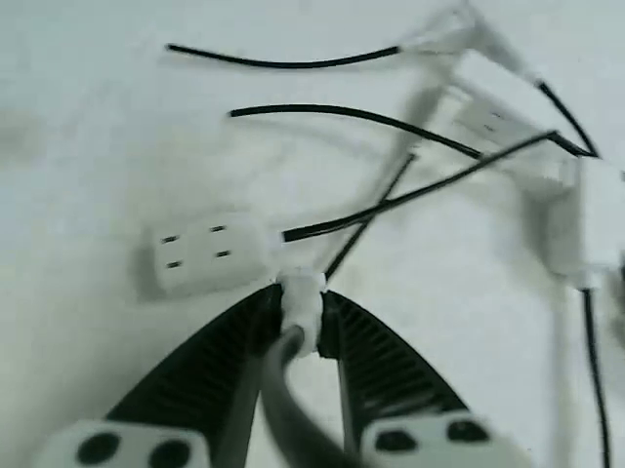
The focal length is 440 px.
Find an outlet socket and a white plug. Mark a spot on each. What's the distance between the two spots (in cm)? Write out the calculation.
Outlet socket: pixel (207, 253), depth ≈ 20.8 cm
White plug: pixel (300, 291), depth ≈ 13.4 cm
Difference across the image ≈ 4.5 cm
Depth difference = 20.8 − 13.4 = 7.4 cm
Total distance = √(difference across the image² + depth difference²) = √(4.5² + 7.4²) = 8.7 cm
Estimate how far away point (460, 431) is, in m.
0.077
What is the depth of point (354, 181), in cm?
22.4
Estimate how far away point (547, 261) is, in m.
0.211
